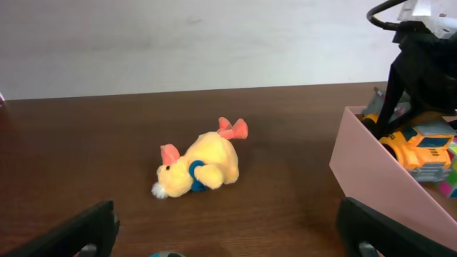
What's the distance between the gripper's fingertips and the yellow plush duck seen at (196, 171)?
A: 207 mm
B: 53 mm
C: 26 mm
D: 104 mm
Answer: A
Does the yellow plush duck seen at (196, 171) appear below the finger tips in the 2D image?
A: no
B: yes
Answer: A
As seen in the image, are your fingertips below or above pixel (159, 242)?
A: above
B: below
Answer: A
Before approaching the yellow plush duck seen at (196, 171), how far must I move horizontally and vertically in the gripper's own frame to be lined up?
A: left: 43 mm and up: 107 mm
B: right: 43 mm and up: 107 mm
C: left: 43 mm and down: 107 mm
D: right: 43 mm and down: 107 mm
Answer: C
